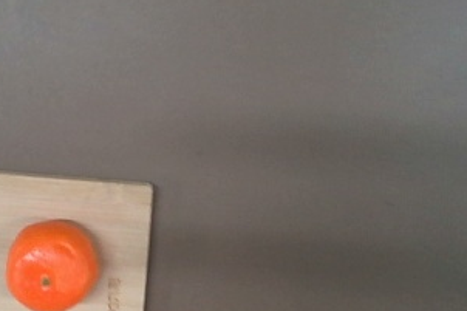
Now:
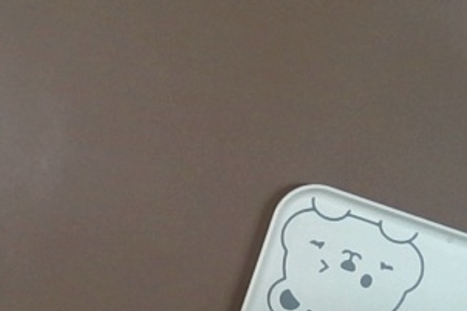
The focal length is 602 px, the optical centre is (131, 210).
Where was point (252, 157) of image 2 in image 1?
out of view
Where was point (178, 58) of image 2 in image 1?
out of view
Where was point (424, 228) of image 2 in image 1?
out of view
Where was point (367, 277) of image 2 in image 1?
out of view
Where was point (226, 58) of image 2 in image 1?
out of view
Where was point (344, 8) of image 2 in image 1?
out of view
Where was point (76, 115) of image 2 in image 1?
out of view
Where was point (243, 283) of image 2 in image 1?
out of view
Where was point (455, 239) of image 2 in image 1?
out of view
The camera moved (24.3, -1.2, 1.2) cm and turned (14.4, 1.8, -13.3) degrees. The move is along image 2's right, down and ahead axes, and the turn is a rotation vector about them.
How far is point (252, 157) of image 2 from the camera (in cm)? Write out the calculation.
Same point in image 1: out of view, so can't triangulate
Depth ≈ 48.4 cm
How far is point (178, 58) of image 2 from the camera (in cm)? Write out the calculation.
Same point in image 1: out of view, so can't triangulate
Depth ≈ 48.8 cm
